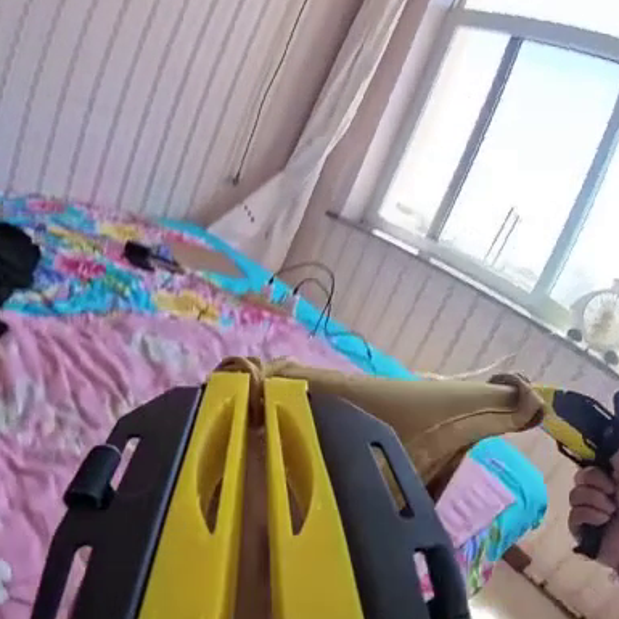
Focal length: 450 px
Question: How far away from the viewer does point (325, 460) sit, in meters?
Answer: approximately 0.090 meters

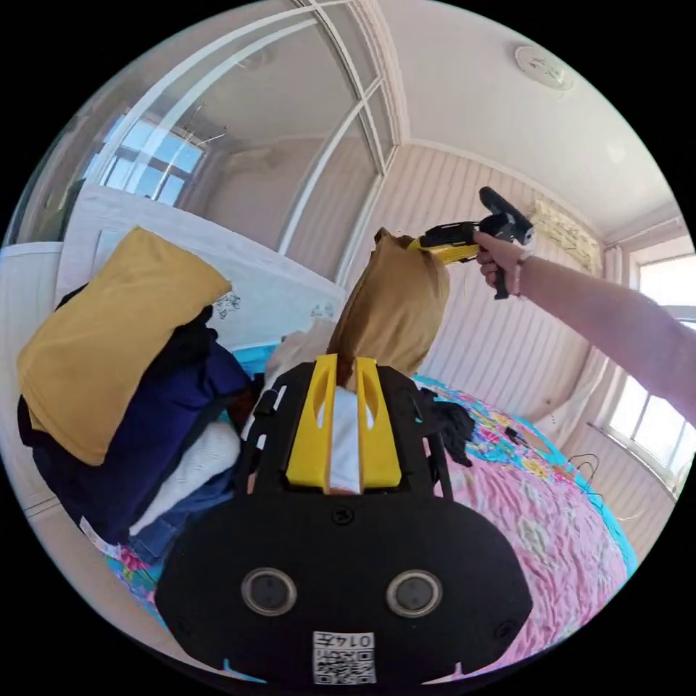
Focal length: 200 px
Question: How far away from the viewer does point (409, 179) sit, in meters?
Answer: approximately 1.505 meters

